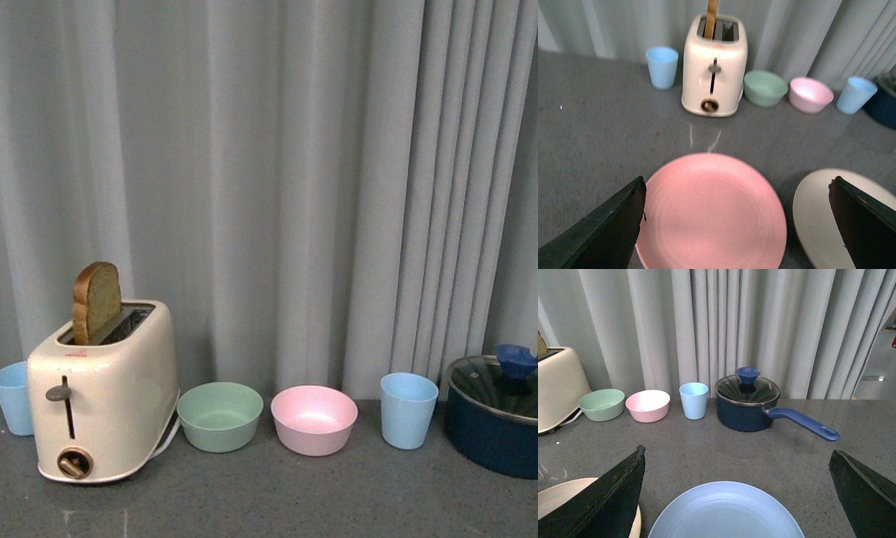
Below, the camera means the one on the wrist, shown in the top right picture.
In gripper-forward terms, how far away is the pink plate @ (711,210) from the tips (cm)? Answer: ~18.0cm.
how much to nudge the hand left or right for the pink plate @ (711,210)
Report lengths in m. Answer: 0.018m left.
